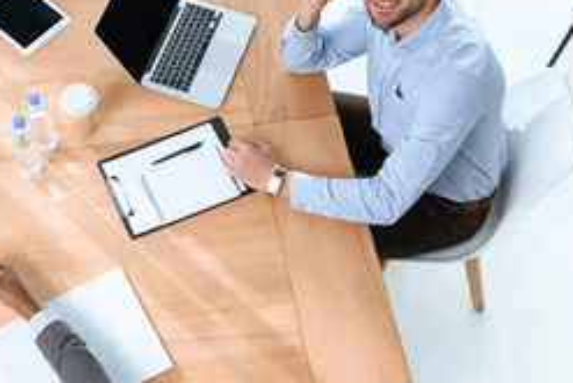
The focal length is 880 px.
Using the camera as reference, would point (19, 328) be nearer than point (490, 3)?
Yes

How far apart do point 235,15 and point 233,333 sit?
0.83m

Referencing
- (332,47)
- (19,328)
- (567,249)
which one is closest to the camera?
(19,328)

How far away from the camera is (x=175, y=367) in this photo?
1.74 m

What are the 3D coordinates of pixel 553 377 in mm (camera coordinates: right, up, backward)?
(730, -514, -2633)

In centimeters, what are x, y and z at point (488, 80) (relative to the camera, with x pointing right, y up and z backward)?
(41, 23, -189)

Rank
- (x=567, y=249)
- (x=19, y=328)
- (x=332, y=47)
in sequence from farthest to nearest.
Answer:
(x=567, y=249), (x=332, y=47), (x=19, y=328)

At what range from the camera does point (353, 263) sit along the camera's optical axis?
6.16 ft

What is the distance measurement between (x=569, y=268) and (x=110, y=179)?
5.00 ft

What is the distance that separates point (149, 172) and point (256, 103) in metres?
0.32

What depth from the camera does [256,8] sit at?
87.7 inches

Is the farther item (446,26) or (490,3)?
(490,3)

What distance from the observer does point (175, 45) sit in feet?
6.95

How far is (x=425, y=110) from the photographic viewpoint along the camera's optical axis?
188cm

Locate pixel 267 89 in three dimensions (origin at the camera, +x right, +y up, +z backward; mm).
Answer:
(-47, 244, -2101)

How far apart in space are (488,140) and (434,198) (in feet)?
0.76

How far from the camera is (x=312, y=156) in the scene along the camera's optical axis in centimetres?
201

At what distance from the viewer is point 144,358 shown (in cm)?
173

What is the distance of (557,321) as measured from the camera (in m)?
2.71

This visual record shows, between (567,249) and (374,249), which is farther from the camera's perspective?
(567,249)

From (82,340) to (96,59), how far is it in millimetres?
737

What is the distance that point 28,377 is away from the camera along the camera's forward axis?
170 cm

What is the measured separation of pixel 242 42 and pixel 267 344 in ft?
2.52
